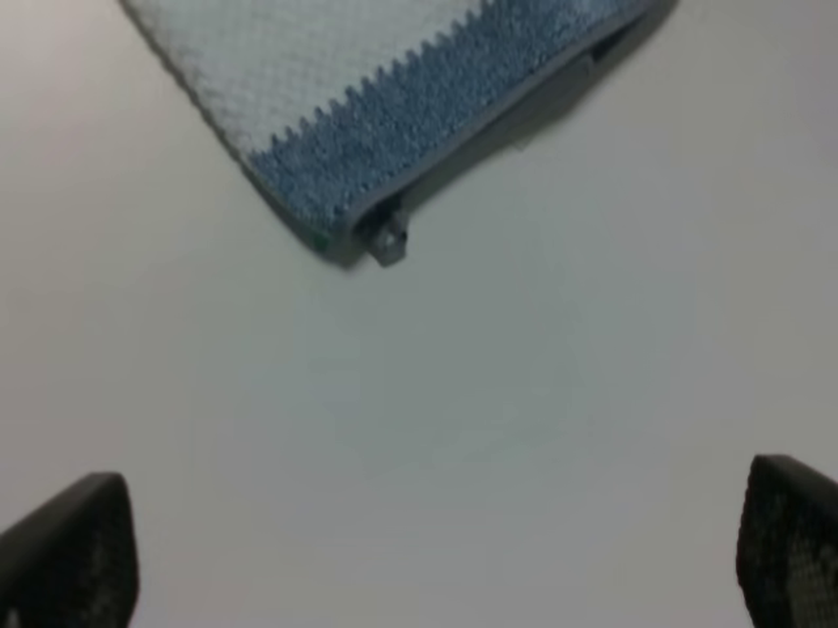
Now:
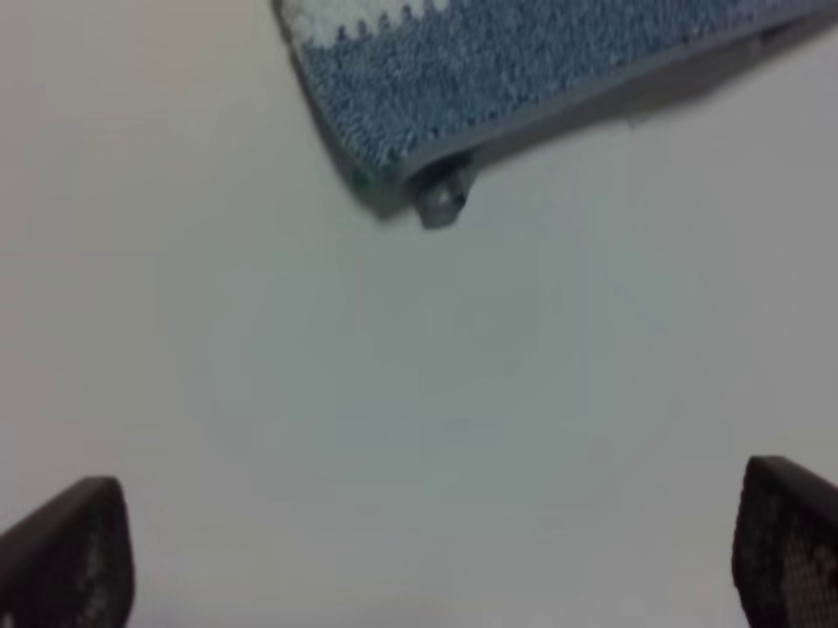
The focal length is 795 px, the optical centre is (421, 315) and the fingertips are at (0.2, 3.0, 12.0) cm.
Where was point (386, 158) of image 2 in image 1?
[333, 215]
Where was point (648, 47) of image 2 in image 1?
[506, 85]
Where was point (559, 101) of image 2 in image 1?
[453, 141]
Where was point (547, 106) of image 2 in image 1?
[446, 147]
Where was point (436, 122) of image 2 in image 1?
[364, 180]
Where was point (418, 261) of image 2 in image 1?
[384, 294]
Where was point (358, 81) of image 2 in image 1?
[296, 169]
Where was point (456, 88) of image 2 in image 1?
[372, 154]
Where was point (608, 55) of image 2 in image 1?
[479, 100]
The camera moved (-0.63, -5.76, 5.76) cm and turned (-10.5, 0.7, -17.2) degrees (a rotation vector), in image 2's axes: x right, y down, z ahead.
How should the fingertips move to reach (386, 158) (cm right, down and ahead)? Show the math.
Same point in image 1: (333, 215)
Lens distortion: small
With the camera's turn undone = (333, 215) rotated by (10.5, -0.7, 17.2) degrees = (377, 39)
Disparity in y = 39 - 158 = -119 px
Pixels from centre = 39 - 315 = -276 px
Depth = (focal length × move down - pixels from centre × move ahead) / disparity = (795 × (-5.76) - (-276) × 5.76) / (-119) = (-4579.2 - (-1589.76)) / (-119) = -2989.44 / (-119) = 25.1 cm
Right of the camera = (x - centre x) × depth / focal length = (386 - 421) × 25.1 / 795 = -1.1 cm
Down from the camera = (y - centre y) × depth / focal length = (158 - 315) × 25.1 / 795 = -5.0 cm
Offset = (right, down, depth) - fingertips = (-1.1, -5.0, 25.1) - (0.2, 3.0, 12.0) = (-1.3, -8.0, 13.1) cm
Between the fingers? no
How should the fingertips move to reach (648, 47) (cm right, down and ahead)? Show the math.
Same point in image 1: (506, 85)
Lens distortion: small
With the camera's turn undone = (506, 85) rotated by (10.5, -0.7, 17.2) degrees = (593, -43)
Disparity in y = -43 - 47 = -90 px
Pixels from centre = -43 - 315 = -358 px
Depth = (focal length × move down - pixels from centre × move ahead) / disparity = (795 × (-5.76) - (-358) × 5.76) / (-90) = (-4579.2 - (-2062.08)) / (-90) = -2517.12 / (-90) = 28.0 cm
Right of the camera ≈ 7.9 cm
Down from the camera ≈ -9.3 cm
Offset = (right, down, depth) - fingertips = (7.9, -9.3, 28.0) - (0.2, 3.0, 12.0) = (7.7, -12.3, 16.0) cm
Between the fingers? no
